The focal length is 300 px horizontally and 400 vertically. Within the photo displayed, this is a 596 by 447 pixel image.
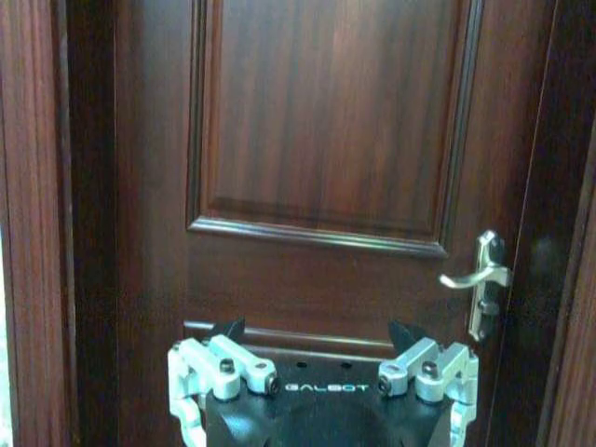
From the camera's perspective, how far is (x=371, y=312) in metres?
0.52

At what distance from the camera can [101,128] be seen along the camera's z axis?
17.56 inches

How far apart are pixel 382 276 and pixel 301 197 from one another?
0.17 m

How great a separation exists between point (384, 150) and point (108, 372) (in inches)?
20.65

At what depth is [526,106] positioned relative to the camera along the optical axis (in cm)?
48.3

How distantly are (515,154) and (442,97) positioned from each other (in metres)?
0.14

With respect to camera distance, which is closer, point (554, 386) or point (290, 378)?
point (290, 378)

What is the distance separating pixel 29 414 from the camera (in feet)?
1.37

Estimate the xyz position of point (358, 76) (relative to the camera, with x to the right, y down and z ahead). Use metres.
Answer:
(0.092, -0.176, 0.478)

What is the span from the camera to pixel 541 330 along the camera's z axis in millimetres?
449

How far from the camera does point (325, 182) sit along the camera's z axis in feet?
1.62

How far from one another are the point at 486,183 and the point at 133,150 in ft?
1.88

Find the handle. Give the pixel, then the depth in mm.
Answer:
[479, 276], 469 mm

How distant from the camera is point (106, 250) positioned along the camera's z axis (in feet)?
1.55

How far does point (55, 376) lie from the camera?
0.41m

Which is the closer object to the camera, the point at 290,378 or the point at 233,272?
the point at 290,378

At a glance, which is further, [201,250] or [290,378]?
[201,250]

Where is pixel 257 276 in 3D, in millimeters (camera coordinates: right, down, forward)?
(-72, 63, 509)
